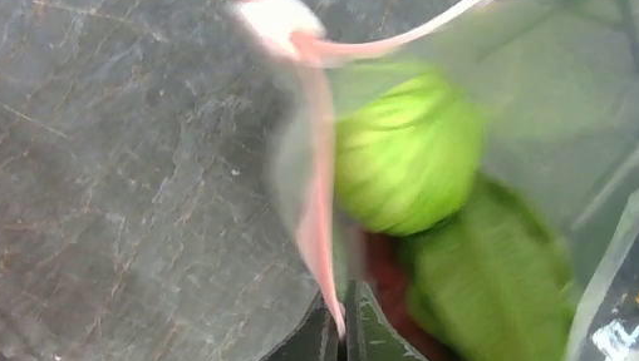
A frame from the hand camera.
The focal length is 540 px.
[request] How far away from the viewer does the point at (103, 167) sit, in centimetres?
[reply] approx. 37.5cm
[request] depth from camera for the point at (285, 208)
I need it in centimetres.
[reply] approx. 40.6cm
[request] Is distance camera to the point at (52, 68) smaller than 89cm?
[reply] yes
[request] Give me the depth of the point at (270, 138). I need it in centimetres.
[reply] approx. 40.9cm
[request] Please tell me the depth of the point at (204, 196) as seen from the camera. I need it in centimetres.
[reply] approx. 39.1cm
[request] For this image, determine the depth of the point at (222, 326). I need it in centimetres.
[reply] approx. 38.3cm
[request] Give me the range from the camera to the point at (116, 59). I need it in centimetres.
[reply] approx. 38.6cm
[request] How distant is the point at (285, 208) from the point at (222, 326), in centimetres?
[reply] approx. 9.6cm
